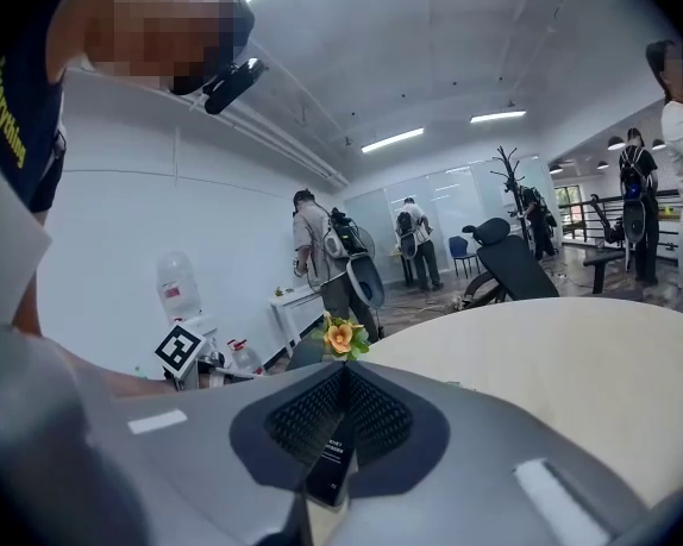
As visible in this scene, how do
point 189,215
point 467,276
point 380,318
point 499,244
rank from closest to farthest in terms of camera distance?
point 499,244
point 189,215
point 380,318
point 467,276

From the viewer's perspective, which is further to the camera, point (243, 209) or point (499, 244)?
point (243, 209)

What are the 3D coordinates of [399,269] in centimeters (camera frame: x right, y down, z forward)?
(143.4, -9.0, 434.1)

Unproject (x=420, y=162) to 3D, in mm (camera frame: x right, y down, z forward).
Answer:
(1884, -2679, 3718)

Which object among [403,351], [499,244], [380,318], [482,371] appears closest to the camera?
[482,371]

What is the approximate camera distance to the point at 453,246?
324.9cm

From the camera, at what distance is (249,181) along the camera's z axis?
213.9 cm

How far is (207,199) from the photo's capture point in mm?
1572

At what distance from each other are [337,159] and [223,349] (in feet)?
14.450

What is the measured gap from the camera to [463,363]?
31.3 centimetres

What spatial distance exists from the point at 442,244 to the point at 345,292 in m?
3.452

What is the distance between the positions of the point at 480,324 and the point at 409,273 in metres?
3.624

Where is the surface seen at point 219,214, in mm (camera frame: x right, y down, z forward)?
(-1316, -626, 1698)

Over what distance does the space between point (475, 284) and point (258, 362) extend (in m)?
2.024

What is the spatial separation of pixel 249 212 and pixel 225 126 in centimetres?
128.5

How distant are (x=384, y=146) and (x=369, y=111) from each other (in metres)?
1.158

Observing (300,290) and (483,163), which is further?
(483,163)

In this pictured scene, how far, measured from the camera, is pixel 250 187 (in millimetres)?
2143

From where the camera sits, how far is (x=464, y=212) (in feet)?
11.682

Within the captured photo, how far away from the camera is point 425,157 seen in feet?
11.969

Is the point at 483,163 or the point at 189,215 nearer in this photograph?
the point at 189,215

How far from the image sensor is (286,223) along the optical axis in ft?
8.954

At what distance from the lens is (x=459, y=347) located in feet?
1.192
